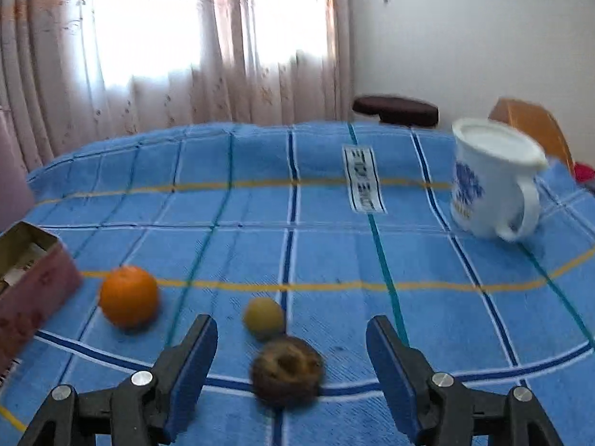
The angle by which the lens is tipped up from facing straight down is 57 degrees.
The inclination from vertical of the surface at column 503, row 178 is 8 degrees.
